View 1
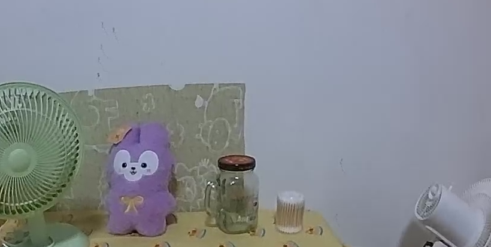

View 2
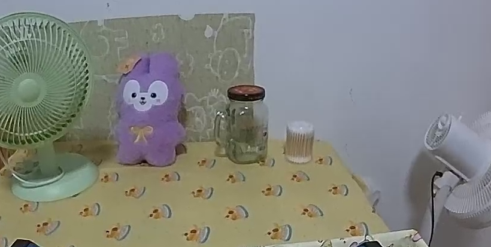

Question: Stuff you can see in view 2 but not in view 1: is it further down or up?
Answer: down

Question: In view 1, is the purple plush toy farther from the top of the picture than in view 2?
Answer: yes

